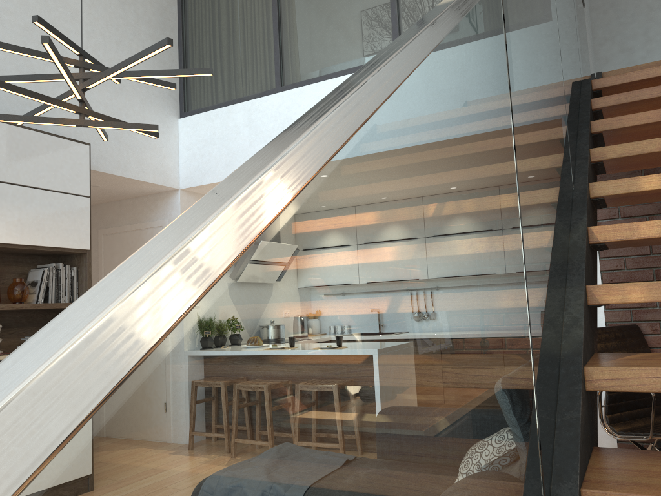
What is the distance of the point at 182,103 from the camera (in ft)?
18.5

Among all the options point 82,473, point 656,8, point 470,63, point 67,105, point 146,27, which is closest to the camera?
point 82,473

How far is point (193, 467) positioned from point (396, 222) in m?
0.27

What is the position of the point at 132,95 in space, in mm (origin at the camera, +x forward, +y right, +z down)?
(5110, -1772, -1363)

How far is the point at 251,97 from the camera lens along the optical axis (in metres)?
5.23

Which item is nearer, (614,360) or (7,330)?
(614,360)

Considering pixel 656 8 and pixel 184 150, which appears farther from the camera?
pixel 656 8

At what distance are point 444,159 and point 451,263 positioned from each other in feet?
0.35

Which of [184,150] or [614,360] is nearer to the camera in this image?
[614,360]

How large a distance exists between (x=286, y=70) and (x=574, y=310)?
4234 millimetres

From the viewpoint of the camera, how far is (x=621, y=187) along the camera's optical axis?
1875 mm

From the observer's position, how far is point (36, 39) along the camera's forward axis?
170 inches

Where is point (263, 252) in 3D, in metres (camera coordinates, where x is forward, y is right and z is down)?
(0.29, -0.03, 0.00)

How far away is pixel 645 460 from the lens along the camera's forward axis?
3.63ft

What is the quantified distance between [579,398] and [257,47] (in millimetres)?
4808

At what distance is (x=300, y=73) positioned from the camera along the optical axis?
5.02 meters

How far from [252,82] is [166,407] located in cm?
533

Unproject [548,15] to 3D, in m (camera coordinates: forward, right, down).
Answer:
(1.69, 0.64, -0.69)

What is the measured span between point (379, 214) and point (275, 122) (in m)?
4.79

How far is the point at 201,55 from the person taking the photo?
5590 millimetres

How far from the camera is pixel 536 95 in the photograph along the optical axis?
129cm

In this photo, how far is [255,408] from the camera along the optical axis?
0.27 metres

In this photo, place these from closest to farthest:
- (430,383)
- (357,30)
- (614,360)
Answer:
(430,383), (614,360), (357,30)
